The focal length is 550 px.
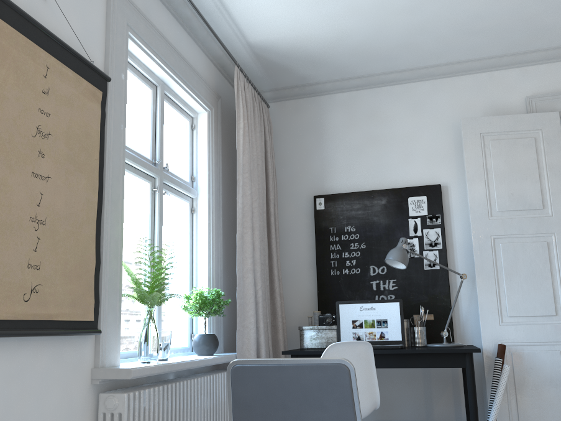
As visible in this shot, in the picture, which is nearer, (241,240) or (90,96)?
(90,96)

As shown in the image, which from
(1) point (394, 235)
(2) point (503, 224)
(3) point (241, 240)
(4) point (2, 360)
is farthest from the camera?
(1) point (394, 235)

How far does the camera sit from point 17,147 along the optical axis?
6.12 ft

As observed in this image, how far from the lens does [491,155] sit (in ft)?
12.8

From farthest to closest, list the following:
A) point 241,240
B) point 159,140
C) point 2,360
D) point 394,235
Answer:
point 394,235 > point 241,240 > point 159,140 > point 2,360

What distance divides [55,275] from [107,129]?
751mm

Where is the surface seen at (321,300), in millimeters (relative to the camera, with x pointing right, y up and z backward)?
(306, -670, -4115)

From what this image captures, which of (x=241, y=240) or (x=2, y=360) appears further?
(x=241, y=240)

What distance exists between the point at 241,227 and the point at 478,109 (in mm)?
2030

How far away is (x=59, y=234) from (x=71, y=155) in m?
0.32

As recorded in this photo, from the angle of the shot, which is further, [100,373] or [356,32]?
[356,32]

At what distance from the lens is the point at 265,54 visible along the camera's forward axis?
3959 millimetres

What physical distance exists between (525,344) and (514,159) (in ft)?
4.13

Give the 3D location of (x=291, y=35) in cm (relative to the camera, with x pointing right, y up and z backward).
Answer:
(7, 117, -371)

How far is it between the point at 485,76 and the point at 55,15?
10.3 ft

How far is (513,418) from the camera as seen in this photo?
11.7 feet

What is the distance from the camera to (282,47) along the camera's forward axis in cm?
387

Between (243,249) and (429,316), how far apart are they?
1.36 metres

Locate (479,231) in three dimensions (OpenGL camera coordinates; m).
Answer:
(1.37, -0.14, -3.81)

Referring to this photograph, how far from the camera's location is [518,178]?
3.86 metres

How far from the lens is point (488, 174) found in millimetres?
3897

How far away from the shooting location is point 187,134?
366 cm

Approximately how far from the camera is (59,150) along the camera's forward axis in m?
2.08
